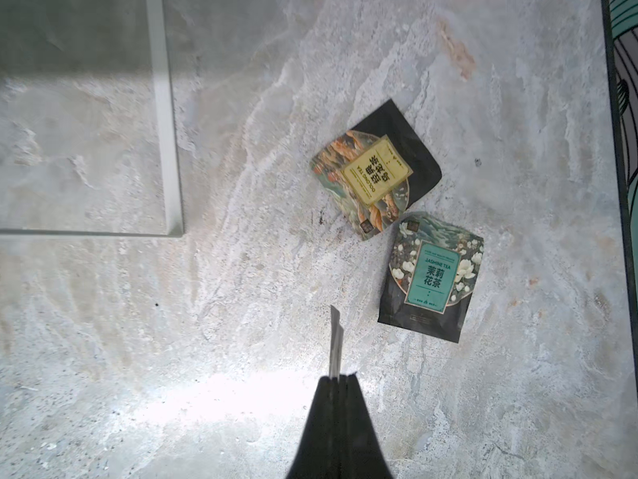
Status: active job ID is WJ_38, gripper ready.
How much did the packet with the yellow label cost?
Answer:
Can't tell from the photo.
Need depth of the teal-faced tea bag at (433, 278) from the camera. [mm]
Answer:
Approx. 221 millimeters.
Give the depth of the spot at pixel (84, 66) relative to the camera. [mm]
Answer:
Approx. 210 millimeters.
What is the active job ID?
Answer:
WJ_38
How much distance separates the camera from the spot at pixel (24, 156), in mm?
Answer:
Approx. 207 millimeters.
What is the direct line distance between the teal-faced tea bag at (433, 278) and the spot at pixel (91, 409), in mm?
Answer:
Approx. 279 millimeters.
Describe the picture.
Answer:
Two dark tea sachets, one with a yellow label and one with a teal label, lie on a marbled grey surface near a clear, pale-edged panel or container, with a dark pointed gripper at the bottom.
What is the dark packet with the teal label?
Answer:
It is a sachet of jasmine tea.
